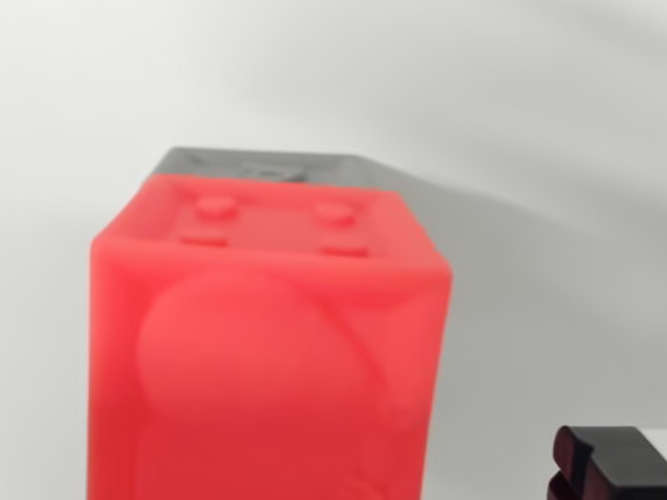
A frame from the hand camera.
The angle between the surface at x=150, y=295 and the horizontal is 5°.
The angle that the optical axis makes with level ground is 73°.
